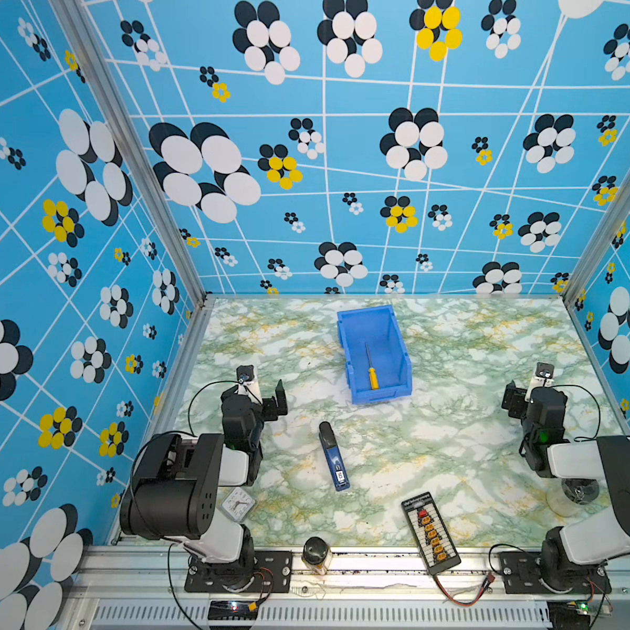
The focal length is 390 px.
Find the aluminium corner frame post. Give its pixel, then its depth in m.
(71, 13), 0.690 m
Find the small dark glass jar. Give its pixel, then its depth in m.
(316, 552), 0.678 m
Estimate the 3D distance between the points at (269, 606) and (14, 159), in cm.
87.6
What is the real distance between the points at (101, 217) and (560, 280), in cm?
124.5
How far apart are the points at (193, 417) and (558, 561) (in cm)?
83.2
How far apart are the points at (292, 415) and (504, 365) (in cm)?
59.0
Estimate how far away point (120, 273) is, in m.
0.883
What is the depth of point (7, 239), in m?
0.597
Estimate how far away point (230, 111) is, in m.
0.842
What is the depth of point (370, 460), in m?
0.895
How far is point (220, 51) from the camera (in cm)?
77.1
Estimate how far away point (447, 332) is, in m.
1.141
